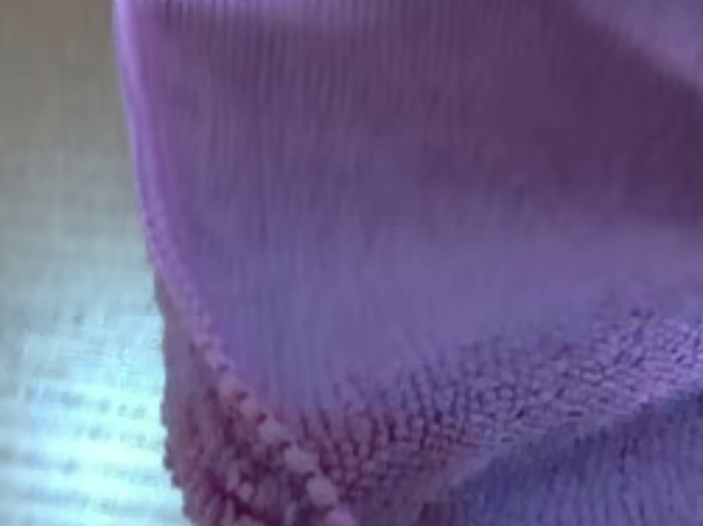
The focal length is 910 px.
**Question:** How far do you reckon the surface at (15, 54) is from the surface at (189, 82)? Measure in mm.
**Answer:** 30 millimetres.

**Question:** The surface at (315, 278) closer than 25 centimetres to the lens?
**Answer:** Yes.

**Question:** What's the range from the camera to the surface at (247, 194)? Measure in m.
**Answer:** 0.149 metres.

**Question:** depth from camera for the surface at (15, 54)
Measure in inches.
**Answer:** 5.9 inches.

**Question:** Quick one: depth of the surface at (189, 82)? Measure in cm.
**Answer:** 14.8 centimetres.

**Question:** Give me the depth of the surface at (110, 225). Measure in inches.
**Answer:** 6.1 inches.

